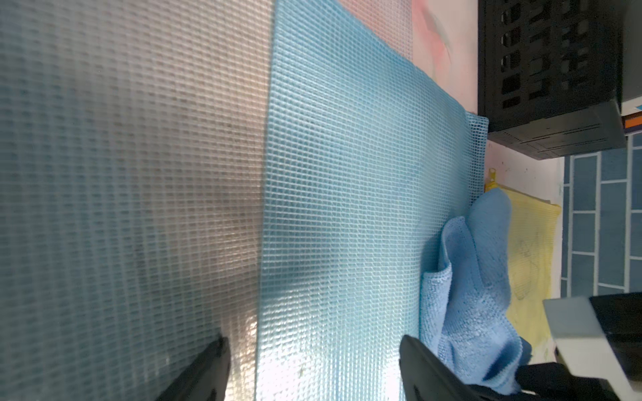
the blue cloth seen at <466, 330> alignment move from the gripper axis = right 117 mm and down 67 mm
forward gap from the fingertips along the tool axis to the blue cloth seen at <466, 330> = 53 mm
